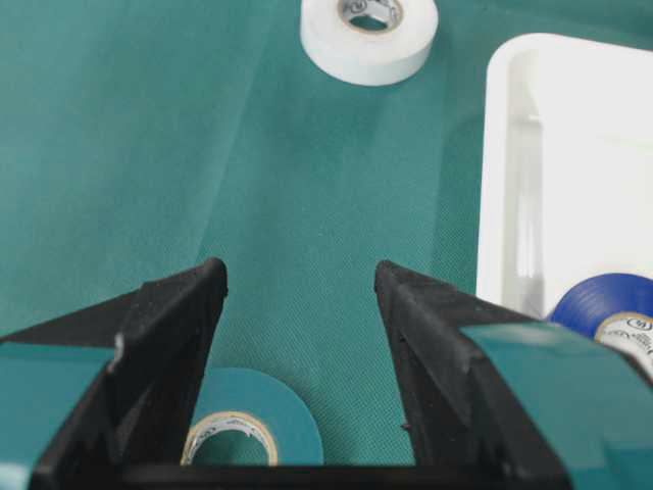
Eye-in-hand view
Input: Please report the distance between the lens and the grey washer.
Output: The camera can't see the grey washer from here.
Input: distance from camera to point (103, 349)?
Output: Maybe 8.5 cm.
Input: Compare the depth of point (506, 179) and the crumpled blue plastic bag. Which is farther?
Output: This photo doesn't show any crumpled blue plastic bag.
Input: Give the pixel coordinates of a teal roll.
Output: (260, 419)
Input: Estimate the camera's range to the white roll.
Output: It's 34.9 cm away.
